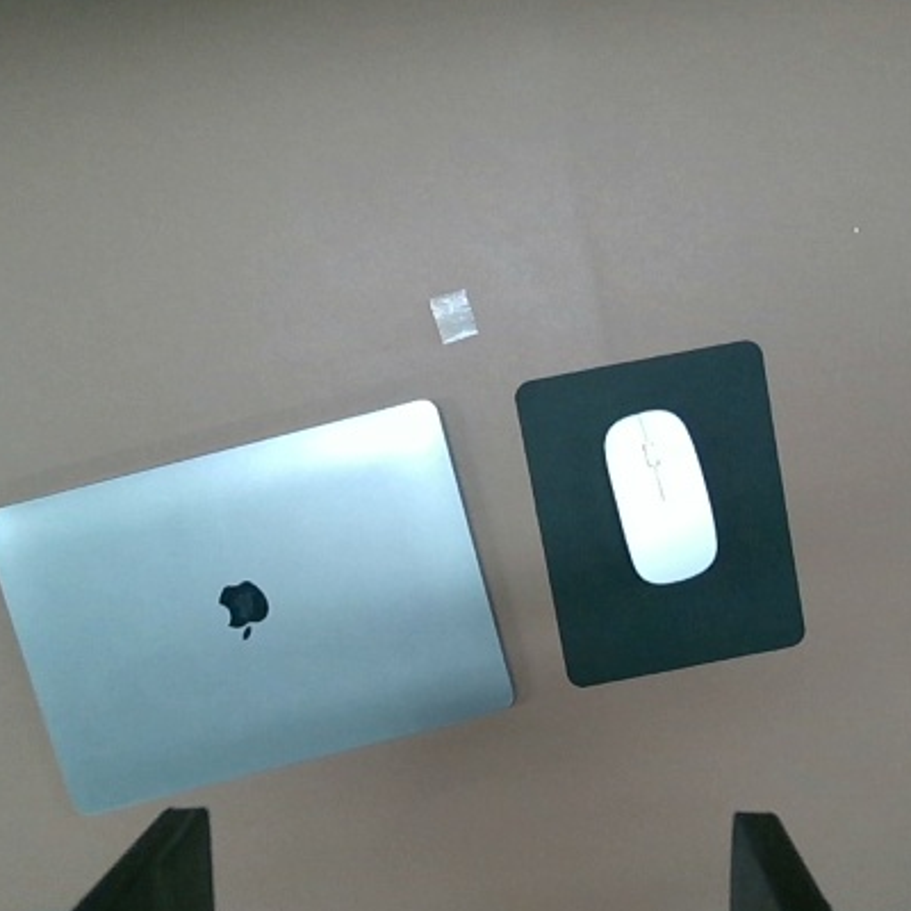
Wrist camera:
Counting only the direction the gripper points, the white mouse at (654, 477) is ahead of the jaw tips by 42 centimeters.
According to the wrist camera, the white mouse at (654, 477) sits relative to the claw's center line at 4 centimeters up.
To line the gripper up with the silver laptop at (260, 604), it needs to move 16 centimeters left.
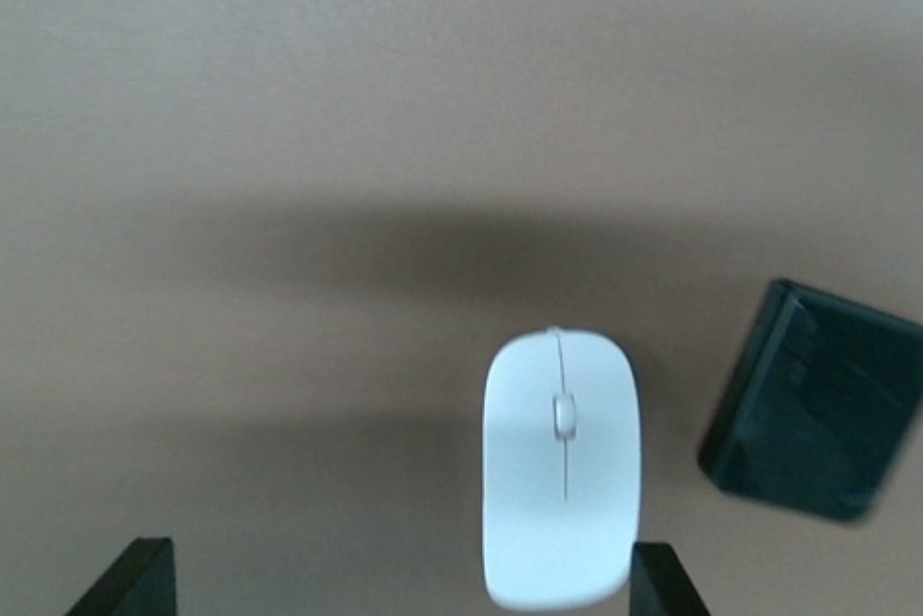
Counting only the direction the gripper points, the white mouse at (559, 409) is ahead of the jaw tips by 11 centimeters.
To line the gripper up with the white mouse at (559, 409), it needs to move 5 centimeters right.
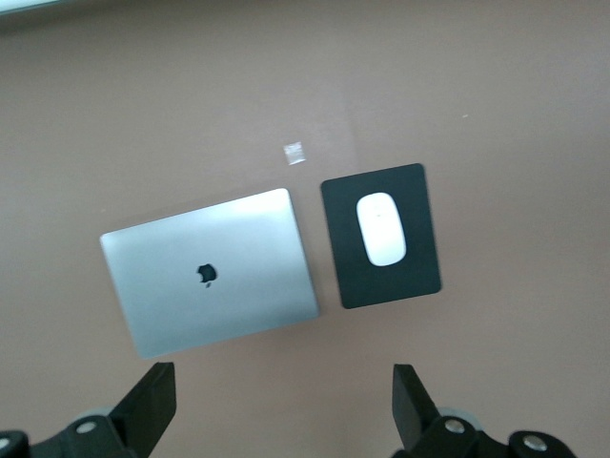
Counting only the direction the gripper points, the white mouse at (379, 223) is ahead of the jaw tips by 41 centimeters.
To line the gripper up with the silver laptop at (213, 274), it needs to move 14 centimeters left.
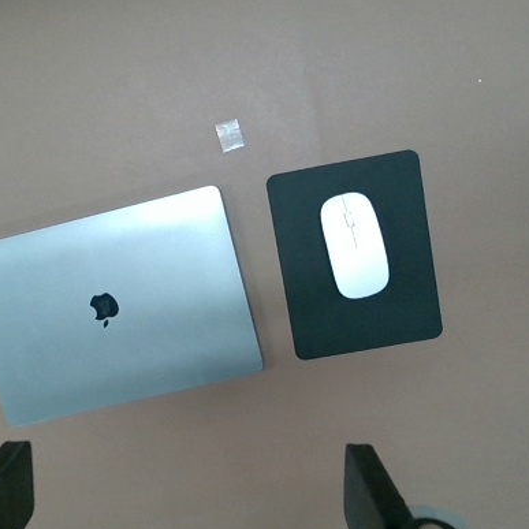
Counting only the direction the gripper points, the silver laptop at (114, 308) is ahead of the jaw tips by 41 centimeters.
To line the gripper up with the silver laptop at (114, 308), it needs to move 11 centimeters left.
